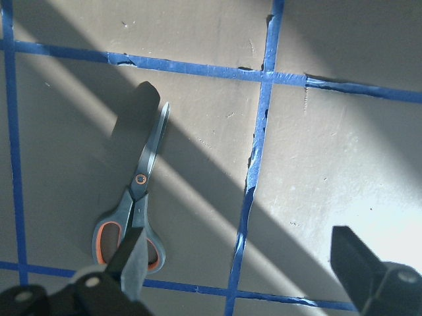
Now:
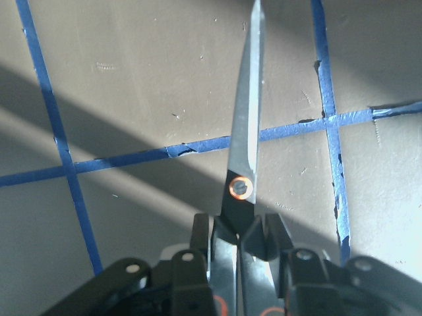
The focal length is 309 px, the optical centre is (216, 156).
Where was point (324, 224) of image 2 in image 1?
[236, 169]
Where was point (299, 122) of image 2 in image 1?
[238, 68]
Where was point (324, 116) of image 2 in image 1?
[262, 70]
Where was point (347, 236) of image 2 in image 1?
[253, 187]
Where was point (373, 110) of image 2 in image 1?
[308, 78]
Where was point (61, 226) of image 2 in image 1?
out of view
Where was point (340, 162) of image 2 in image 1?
[265, 117]
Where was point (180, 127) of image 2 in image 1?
[126, 37]
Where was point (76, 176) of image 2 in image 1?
[14, 54]
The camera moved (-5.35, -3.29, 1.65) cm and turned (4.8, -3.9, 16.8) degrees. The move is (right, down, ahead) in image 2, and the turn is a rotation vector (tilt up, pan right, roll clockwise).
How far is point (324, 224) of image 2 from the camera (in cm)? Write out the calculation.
In image 1: (236, 169)
Lens distortion: small
With the camera's turn undone = (236, 169) rotated by (-4.8, 3.9, -16.8) degrees = (264, 185)
Disparity in x = 264 − 324 = -60 px
Pixels from centre = 264 − 216 = 48 px
Depth = (focal length × move right − pixels from centre × move ahead) / disparity = (309 × (-5.35) − 48 × 1.65) / (-60) = (-1653.15 − 79.2) / (-60) = -1732.35 / (-60) = 28.9 cm
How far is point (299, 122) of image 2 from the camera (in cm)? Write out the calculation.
In image 1: (238, 68)
Lens distortion: small
With the camera's turn undone = (238, 68) rotated by (-4.8, 3.9, -16.8) degrees = (236, 89)
Disparity in x = 236 − 299 = -63 px
Pixels from centre = 236 − 216 = 20 px
Depth = (focal length × move right − pixels from centre × move ahead) / disparity = (309 × (-5.35) − 20 × 1.65) / (-63) = (-1653.15 − 33) / (-63) = -1686.15 / (-63) = 26.8 cm
